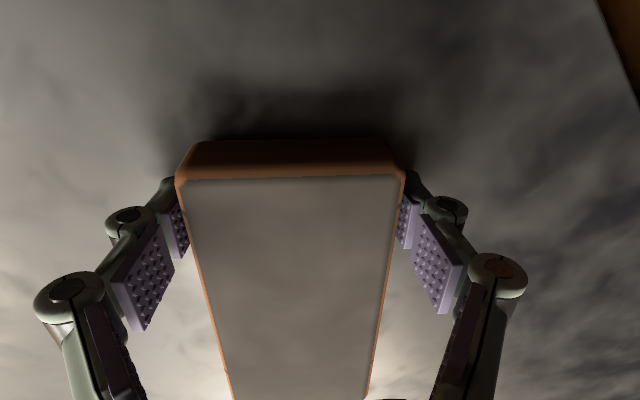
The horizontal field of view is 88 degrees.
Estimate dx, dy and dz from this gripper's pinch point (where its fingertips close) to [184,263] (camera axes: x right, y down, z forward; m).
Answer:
(-0.056, 0.030, 0.025)

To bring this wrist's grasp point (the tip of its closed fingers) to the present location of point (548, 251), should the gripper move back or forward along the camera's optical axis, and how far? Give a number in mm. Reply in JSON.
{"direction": "forward", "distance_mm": 40}

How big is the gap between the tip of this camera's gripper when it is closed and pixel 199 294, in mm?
82

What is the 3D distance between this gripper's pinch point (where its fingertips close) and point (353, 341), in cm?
7.6

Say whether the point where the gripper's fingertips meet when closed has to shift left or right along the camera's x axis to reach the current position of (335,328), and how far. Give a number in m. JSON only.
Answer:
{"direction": "right", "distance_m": 0.019}

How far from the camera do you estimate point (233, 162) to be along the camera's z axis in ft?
0.36

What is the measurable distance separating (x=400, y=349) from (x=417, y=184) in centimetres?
13.9

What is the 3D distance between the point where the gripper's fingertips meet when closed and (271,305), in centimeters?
4.5

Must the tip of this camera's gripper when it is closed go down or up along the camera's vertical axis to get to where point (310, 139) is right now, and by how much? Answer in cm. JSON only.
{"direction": "up", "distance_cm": 2.5}

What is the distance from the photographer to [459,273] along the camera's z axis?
3.78 inches

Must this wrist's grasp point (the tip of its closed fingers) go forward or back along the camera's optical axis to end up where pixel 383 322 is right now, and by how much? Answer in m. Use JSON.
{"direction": "forward", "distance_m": 0.063}

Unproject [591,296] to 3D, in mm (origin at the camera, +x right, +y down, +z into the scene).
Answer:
(169, 60, 205)

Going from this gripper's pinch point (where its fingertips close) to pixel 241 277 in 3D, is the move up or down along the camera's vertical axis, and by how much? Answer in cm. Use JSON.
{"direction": "down", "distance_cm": 2.9}

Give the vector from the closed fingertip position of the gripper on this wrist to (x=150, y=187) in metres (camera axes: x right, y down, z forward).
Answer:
(-0.060, -0.007, 0.000)

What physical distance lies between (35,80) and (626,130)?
0.762 feet

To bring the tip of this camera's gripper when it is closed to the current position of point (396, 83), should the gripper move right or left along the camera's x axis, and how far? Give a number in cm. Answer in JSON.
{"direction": "right", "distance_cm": 4.0}

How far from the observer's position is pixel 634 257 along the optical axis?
0.19 metres

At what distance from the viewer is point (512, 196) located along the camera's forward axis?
157 millimetres

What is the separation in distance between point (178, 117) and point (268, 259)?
0.209 feet

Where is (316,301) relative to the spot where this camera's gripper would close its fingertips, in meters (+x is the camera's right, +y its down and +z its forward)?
(0.010, 0.042, 0.003)
